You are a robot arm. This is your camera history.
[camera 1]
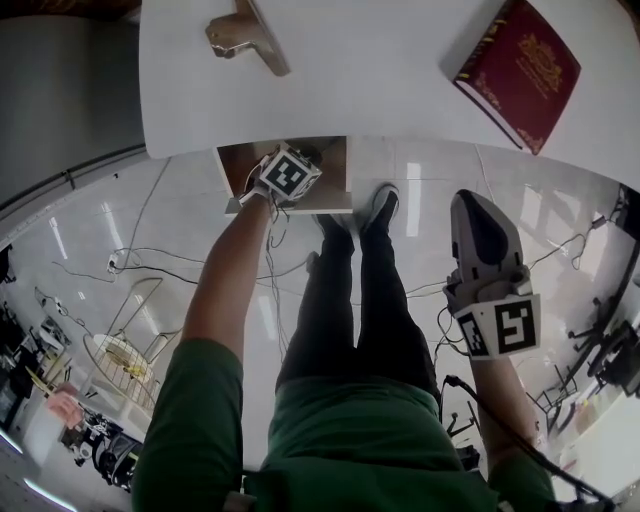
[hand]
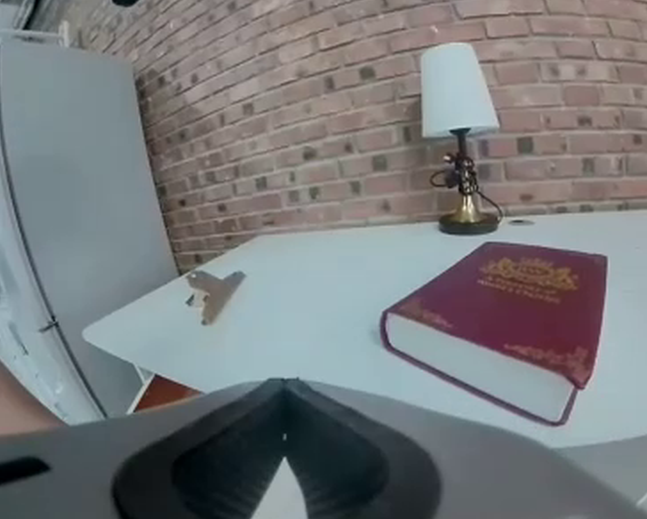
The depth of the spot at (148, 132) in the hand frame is 86.0 centimeters.
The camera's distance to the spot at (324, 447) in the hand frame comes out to 8.2 centimeters.
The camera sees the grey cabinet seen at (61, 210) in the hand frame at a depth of 52.9 centimeters.
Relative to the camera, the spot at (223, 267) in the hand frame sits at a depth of 58.1 centimeters.
